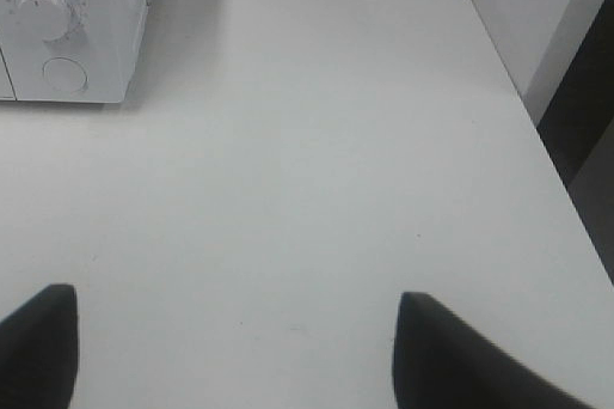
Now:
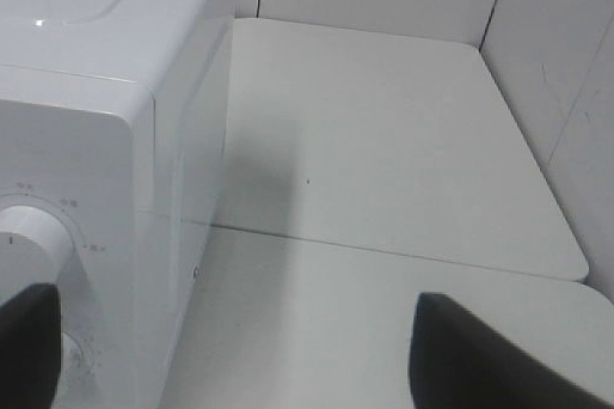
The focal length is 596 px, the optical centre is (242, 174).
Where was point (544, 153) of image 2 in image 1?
out of view
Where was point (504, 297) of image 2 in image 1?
[388, 2]
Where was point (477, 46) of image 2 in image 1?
out of view
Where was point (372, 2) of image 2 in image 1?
out of view
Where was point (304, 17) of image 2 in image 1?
out of view
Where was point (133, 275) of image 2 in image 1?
out of view
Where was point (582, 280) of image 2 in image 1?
out of view
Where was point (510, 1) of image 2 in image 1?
out of view
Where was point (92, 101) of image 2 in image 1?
out of view
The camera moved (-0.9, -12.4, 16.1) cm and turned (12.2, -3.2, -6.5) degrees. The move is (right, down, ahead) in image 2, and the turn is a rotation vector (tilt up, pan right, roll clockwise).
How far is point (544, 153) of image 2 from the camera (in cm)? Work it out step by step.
Match in image 1: out of view, so can't triangulate
Depth ≈ 65.5 cm
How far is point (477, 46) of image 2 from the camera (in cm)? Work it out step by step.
Match in image 1: out of view, so can't triangulate
Depth ≈ 89.0 cm
